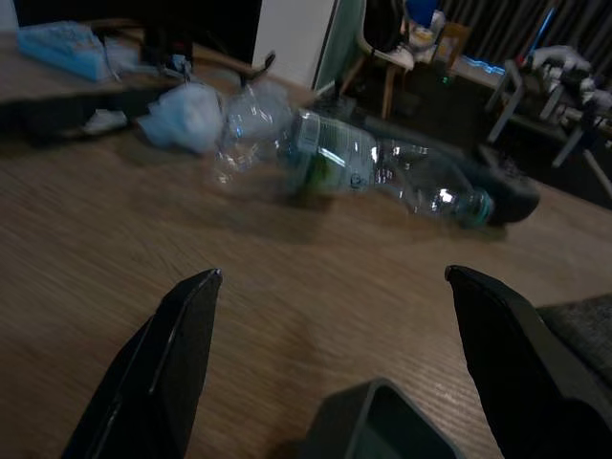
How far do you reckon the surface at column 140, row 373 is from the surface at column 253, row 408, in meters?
I get 0.10 meters.

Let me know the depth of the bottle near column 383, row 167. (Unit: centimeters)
The depth is 27 centimeters.

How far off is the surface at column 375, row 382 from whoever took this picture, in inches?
About 5 inches.

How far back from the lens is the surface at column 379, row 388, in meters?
Estimated at 0.14 meters.

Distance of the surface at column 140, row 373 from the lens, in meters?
Looks like 0.07 meters.

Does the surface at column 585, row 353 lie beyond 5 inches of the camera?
yes

